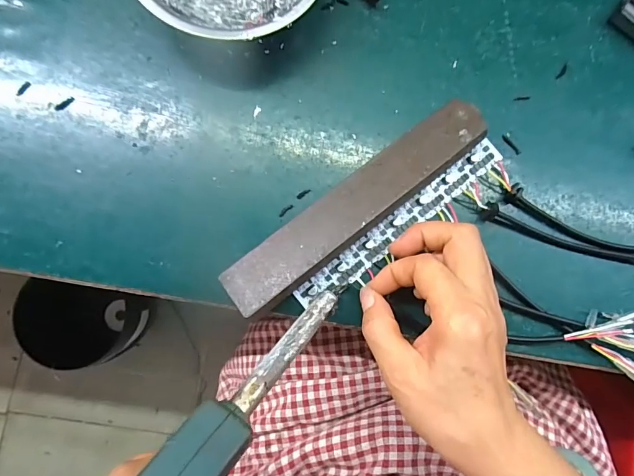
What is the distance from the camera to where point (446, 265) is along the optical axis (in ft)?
0.76

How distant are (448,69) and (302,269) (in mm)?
182

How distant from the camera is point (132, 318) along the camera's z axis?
83.7 centimetres

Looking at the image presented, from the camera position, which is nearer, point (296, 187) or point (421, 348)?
point (421, 348)

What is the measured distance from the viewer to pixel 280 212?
0.28 metres

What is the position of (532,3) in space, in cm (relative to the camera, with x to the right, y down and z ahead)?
(16.6, -18.0, 29.5)

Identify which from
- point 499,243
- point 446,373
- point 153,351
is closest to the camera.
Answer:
point 446,373

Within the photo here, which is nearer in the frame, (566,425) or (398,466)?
(398,466)

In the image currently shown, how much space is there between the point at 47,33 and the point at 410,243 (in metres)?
0.28

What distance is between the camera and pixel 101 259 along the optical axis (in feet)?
0.89

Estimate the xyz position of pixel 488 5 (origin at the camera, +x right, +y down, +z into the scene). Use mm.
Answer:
(130, -176, 294)

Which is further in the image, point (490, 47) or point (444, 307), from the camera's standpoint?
point (490, 47)

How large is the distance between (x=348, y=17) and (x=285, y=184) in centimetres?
13.1

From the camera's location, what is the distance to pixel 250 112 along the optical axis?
11.07 inches

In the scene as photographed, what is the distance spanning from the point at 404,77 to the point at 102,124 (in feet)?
0.69

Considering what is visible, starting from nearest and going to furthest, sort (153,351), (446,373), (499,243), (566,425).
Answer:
(446,373), (499,243), (566,425), (153,351)

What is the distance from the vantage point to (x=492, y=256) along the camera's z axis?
27.2 centimetres

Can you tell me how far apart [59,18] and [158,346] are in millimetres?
790

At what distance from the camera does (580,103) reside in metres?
0.29

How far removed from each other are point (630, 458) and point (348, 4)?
0.62 m

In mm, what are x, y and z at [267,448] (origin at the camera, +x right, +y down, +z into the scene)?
(-40, 176, 338)

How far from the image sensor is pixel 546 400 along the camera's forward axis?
0.34 meters

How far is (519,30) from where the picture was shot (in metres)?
0.29
